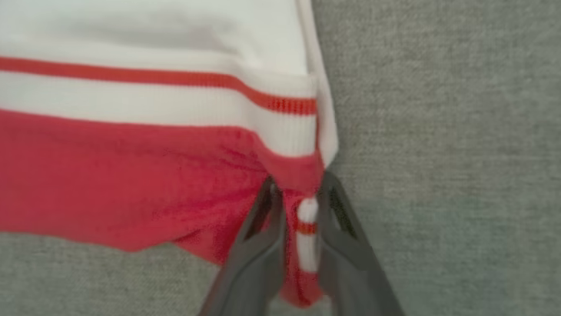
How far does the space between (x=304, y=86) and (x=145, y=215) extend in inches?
2.27

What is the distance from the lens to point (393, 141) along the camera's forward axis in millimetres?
92

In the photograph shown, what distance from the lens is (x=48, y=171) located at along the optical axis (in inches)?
4.33

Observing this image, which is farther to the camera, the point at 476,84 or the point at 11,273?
the point at 11,273

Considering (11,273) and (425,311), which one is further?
(11,273)

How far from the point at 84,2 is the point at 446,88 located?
96mm

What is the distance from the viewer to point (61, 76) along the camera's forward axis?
104 mm

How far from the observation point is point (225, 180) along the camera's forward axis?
10.0 centimetres

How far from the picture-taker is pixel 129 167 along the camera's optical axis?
0.105m

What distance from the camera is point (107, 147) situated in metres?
0.105

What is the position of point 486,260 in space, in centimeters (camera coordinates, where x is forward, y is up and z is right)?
(8.9, -2.4, 4.9)

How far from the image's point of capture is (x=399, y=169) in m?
0.092

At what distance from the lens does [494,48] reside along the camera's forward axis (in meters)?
0.087

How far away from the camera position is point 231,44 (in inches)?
3.69

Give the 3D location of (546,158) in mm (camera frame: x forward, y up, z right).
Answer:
(86, 0, 61)

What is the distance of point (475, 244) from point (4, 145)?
13.1 centimetres

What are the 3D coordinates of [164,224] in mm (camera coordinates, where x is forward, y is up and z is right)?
(105, -18, -32)

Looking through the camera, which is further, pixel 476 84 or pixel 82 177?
pixel 82 177

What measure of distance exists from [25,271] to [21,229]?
13mm

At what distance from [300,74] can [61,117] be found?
0.223ft

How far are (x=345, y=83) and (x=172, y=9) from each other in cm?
4.7
